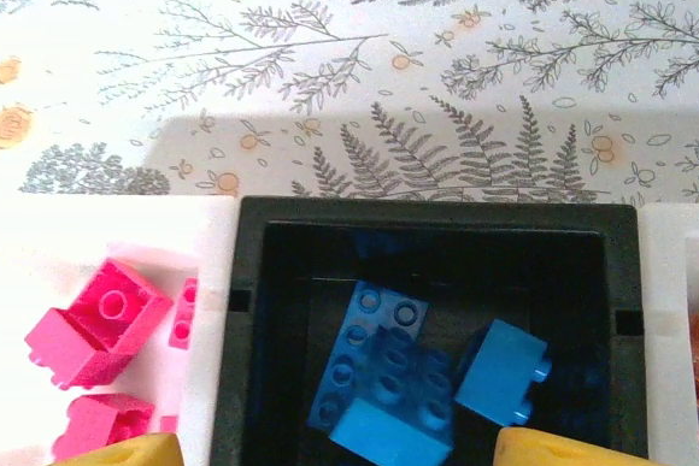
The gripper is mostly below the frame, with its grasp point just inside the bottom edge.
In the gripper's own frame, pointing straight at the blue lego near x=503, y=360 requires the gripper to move down.
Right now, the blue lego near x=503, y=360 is 85 mm from the gripper tips.
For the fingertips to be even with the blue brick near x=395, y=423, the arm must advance 42 mm.
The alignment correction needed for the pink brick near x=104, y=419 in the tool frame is 95 mm left and 63 mm down.
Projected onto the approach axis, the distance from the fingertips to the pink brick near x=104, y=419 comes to 80 mm.
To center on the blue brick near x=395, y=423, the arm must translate right.
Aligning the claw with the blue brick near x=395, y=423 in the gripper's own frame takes 18 mm right and 31 mm down.
